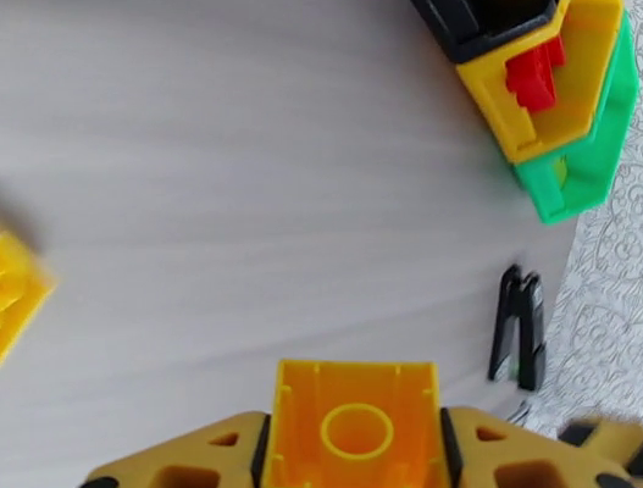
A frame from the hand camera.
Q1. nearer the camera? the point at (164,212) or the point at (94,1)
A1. The point at (94,1), it seems.

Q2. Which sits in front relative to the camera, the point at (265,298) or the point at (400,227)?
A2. That would be the point at (265,298).

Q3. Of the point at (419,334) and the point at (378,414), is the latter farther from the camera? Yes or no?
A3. no

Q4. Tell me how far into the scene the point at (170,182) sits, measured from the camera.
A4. The point at (170,182) sits about 21.7 centimetres away.

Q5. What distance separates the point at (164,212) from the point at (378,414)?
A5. Roughly 16.4 centimetres in a straight line.

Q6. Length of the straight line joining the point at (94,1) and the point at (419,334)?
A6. 34.1 centimetres or so.

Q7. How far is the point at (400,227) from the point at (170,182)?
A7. My estimate is 17.7 centimetres.

